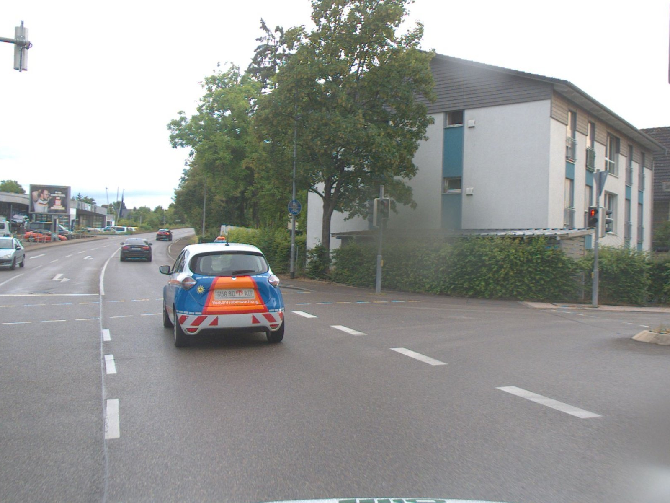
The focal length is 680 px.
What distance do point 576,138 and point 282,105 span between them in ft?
45.0

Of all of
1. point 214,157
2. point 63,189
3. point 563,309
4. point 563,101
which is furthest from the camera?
point 63,189

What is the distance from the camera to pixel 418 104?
31.5 m

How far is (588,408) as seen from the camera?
657cm

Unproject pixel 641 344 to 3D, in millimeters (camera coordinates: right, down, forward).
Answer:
(5206, 1499, 11334)

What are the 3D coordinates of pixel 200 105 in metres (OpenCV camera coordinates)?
(-11.88, -12.32, 60.26)

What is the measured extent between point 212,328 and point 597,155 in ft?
89.6

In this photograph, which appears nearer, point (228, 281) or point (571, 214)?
point (228, 281)

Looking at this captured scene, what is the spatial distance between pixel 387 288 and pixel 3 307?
491 inches

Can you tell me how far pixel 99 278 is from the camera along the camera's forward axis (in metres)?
28.8

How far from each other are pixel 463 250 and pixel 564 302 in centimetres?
371

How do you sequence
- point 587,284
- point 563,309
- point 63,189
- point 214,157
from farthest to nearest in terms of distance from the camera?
point 63,189 → point 214,157 → point 587,284 → point 563,309

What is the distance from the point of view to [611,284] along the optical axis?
22.8 m

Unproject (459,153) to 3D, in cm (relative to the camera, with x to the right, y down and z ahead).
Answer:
(556, -419, 3016)

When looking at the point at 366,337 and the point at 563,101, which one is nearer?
the point at 366,337

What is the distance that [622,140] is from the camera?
32.4 m

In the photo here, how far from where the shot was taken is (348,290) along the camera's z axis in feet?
78.5

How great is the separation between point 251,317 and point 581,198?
2446 cm

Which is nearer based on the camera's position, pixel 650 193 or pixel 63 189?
pixel 650 193

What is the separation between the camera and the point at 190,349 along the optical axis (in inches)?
384

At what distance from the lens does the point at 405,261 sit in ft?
78.1

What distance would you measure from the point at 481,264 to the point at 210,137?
36.6 meters

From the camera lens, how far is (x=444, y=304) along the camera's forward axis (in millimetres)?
19491
